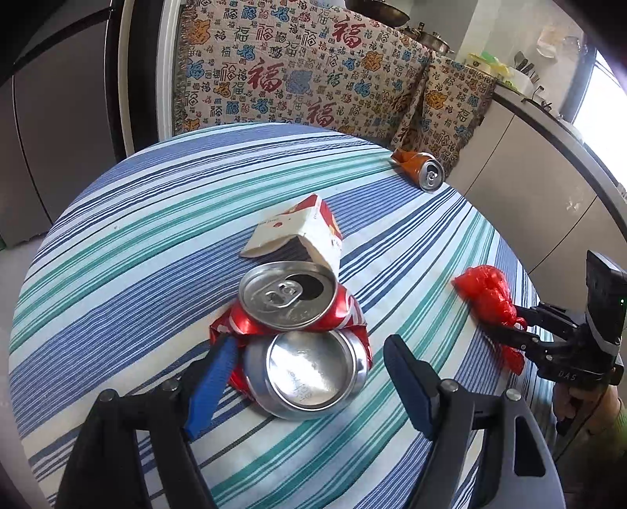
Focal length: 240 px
The extra depth of the striped round table @ x=129, y=243 over the crushed red can @ x=302, y=337 is 4.0 cm.
The scene depth at pixel x=151, y=144 is 56.7 cm.
Relative to the camera, pixel x=277, y=334 sits at a depth of 11.1 cm.
The z-distance from the camera to pixel x=383, y=111 is 83.9 cm.
